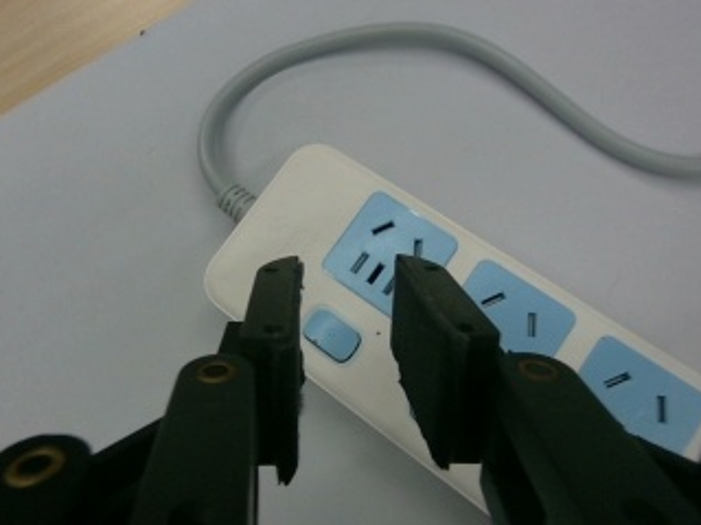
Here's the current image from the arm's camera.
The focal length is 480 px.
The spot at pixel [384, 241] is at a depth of 160 mm.
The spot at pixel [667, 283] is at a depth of 185 mm.
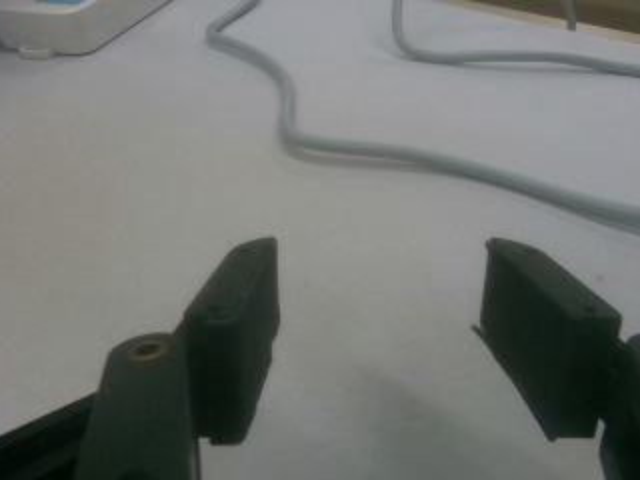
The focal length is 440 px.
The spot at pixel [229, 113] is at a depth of 254 mm.
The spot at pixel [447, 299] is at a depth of 160 mm.
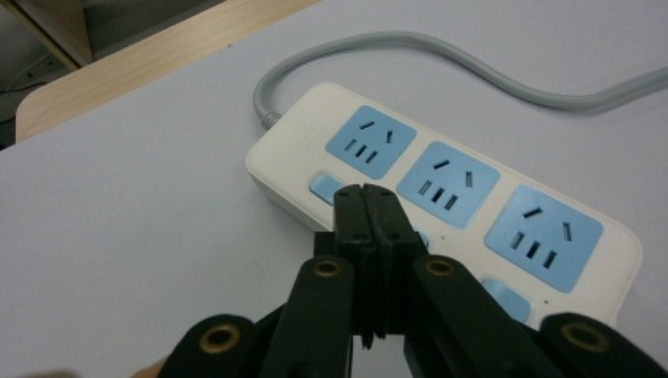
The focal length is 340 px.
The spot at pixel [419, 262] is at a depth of 73 mm.
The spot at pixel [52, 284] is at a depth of 191 mm.
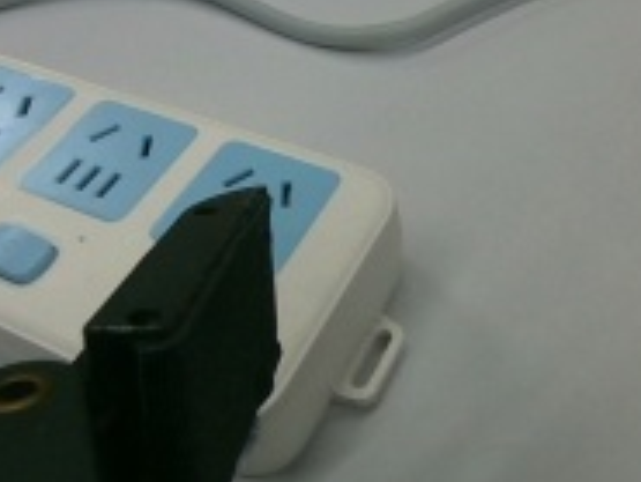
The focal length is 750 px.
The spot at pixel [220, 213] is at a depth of 96 mm.
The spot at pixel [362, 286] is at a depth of 171 mm.
